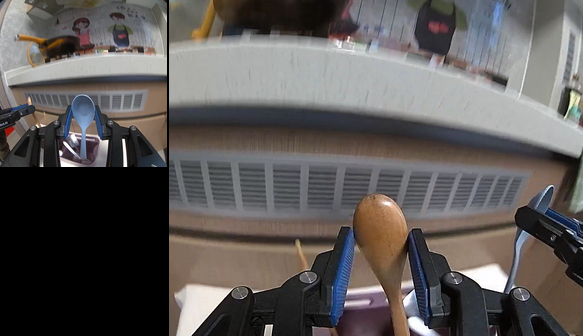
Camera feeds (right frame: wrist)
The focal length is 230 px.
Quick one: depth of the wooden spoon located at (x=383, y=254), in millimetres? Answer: approximately 114 mm
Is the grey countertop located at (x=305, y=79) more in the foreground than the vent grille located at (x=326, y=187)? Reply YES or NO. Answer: YES
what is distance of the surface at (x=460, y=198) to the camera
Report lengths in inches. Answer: approximately 11.9 in
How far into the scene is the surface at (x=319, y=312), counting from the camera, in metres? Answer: approximately 0.064 m
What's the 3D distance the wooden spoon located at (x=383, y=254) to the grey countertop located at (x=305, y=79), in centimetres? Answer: approximately 14.1 cm
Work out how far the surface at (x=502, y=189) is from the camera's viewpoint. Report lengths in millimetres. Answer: approximately 323 mm
